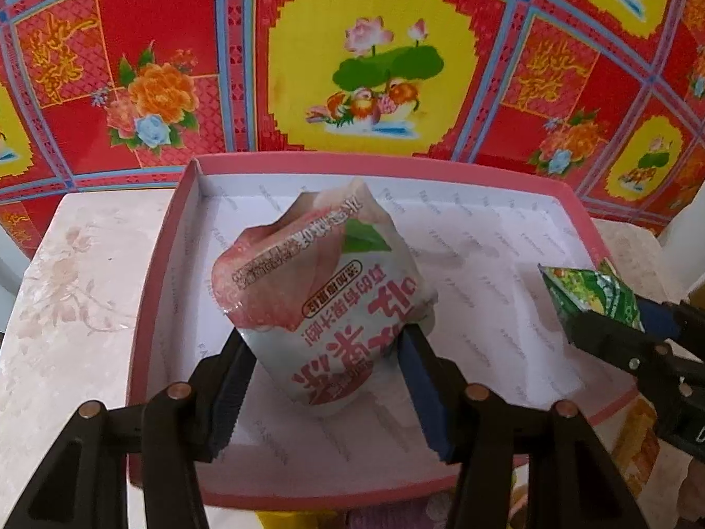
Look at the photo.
Operator: To put the pink spouted pouch where the pink-rimmed shallow box @ (478,230) is, should it go right or left in the photo? Format: JSON
Robot: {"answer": "right"}
Operator: Estimate the width of the pink spouted pouch: is it below 5 inches? Format: JSON
Robot: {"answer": true}
Operator: Direction check: does moving the pink spouted pouch to the green packet mean going left or right in the image? Format: JSON
Robot: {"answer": "right"}
